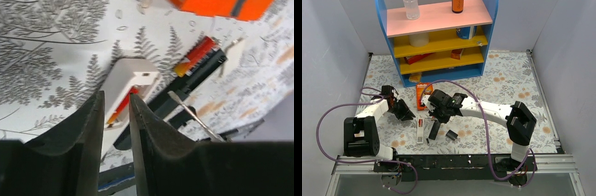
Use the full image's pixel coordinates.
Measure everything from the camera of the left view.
how far till the fingertips are even with the battery at (122, 103)
Answer: Around 1.6 centimeters.
Gripper pointing at the battery at (122, 103) with under 2 centimeters of offset from its axis? Answer yes or no.
Answer: No.
